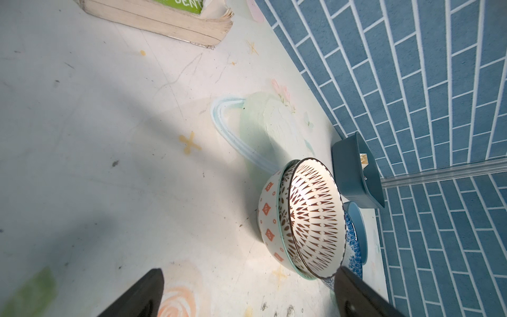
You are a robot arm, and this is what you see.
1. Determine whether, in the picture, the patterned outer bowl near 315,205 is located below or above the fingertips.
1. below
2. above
2
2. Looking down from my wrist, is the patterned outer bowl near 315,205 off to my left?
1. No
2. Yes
1
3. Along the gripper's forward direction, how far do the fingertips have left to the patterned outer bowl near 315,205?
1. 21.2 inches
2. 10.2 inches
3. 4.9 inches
3
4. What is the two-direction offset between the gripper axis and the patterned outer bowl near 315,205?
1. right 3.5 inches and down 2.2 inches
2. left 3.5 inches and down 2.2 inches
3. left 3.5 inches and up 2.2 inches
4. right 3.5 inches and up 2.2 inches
1
